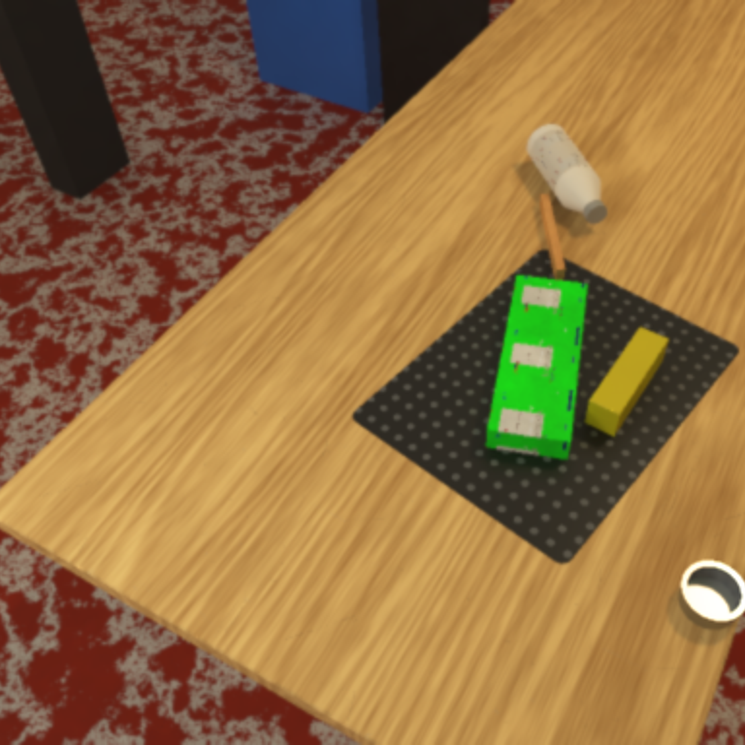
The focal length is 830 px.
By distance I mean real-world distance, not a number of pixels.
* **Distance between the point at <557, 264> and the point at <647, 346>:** 7 inches
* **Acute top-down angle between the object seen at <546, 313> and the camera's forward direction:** 18 degrees
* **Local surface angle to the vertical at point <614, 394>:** 90 degrees
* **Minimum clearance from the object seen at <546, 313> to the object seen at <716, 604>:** 7 inches
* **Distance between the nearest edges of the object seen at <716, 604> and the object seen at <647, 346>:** 7 inches
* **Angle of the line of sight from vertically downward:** 41 degrees
